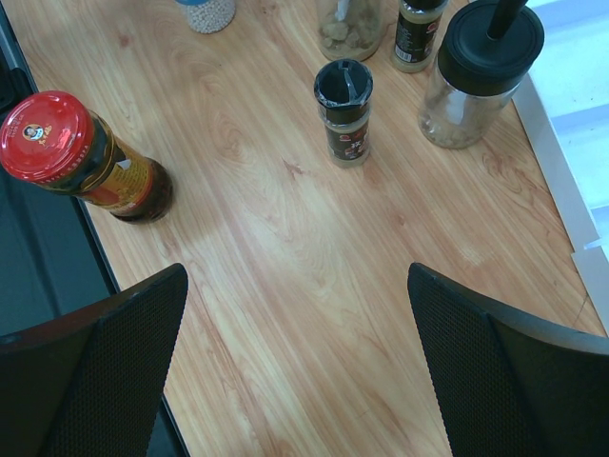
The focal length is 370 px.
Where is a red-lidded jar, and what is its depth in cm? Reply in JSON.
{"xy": [58, 147], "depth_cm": 23.8}
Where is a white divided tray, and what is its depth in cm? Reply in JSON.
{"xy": [561, 99], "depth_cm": 33.1}
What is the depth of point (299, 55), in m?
0.386
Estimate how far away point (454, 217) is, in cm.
32.5
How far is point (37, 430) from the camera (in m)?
0.067
